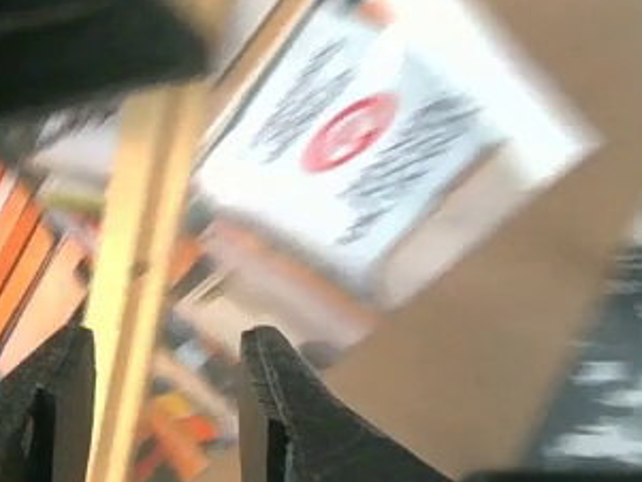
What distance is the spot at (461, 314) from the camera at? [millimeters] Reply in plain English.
The distance between the lens and the spot at (461, 314) is 244 mm.
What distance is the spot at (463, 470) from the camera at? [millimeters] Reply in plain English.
The distance between the lens and the spot at (463, 470) is 250 mm.
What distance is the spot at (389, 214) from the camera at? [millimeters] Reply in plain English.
The distance between the lens and the spot at (389, 214) is 251 mm.
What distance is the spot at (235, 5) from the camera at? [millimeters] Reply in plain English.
The distance between the lens and the spot at (235, 5) is 268 mm.
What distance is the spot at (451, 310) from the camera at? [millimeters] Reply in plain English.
The distance between the lens and the spot at (451, 310) is 245 mm.
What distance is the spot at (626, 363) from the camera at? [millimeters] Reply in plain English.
The distance between the lens and the spot at (626, 363) is 225 mm.
